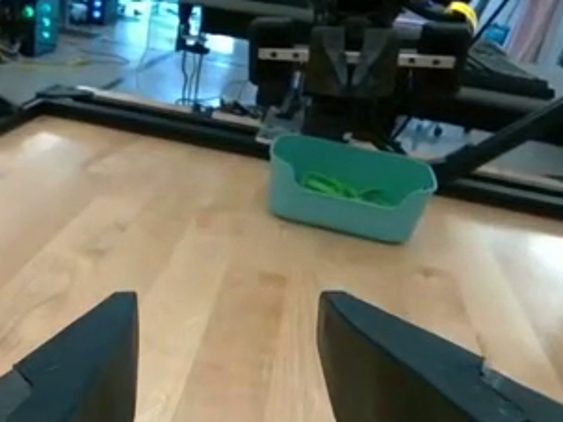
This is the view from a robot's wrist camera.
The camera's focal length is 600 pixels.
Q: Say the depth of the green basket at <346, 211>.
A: 57.1 cm
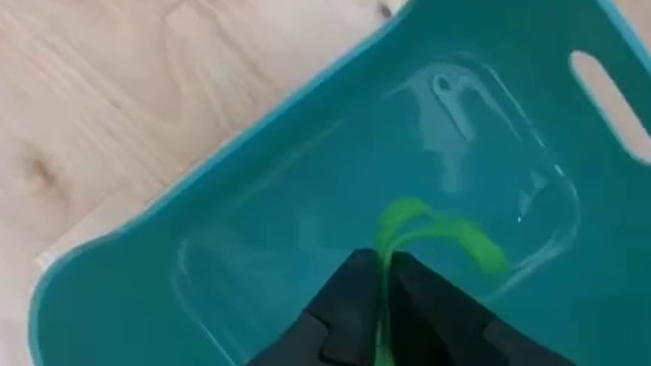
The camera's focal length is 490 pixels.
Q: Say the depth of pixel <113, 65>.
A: 16.8 cm
